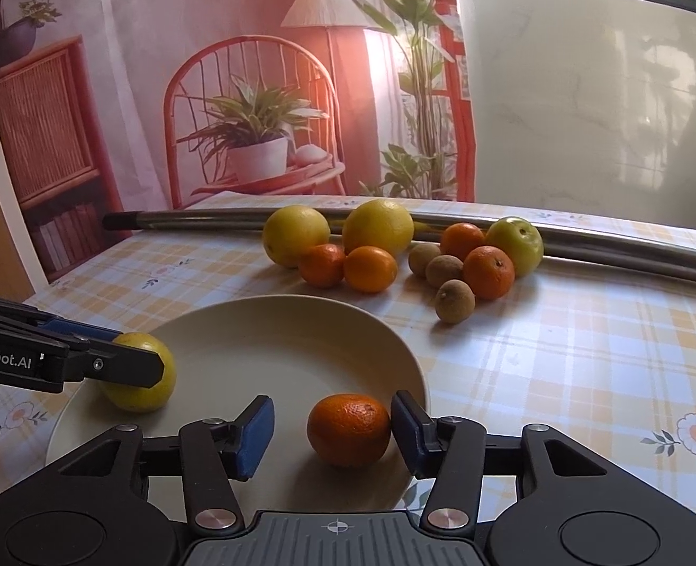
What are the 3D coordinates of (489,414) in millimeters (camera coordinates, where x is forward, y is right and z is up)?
(181, 71, -64)

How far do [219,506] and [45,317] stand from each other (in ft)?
0.64

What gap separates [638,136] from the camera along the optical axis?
1.00m

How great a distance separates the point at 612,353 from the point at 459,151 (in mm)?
1068

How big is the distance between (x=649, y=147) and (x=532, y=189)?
0.48 meters

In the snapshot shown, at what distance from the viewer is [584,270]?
0.952ft

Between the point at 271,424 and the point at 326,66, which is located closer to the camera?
the point at 271,424

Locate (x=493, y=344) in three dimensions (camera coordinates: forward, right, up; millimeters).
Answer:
(228, 89, -37)

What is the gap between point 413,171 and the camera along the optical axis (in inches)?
42.58

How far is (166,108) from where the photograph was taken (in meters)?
0.68

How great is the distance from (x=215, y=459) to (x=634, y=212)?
4.959 feet

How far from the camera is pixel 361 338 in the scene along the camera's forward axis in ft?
0.73

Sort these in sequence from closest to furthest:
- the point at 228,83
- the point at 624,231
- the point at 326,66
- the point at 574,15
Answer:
1. the point at 624,231
2. the point at 228,83
3. the point at 326,66
4. the point at 574,15

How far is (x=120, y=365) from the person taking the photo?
151 millimetres

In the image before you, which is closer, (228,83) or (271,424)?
(271,424)

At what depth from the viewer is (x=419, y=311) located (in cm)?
27.1

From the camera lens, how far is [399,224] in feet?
1.05

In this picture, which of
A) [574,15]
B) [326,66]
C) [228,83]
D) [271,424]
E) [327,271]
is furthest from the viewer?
[574,15]

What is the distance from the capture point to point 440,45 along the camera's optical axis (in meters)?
0.98

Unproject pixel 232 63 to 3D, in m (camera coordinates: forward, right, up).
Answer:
(0.720, -0.238, 0.470)

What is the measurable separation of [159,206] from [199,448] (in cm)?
78.5

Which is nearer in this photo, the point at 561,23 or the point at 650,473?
the point at 650,473

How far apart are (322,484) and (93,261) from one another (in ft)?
1.64
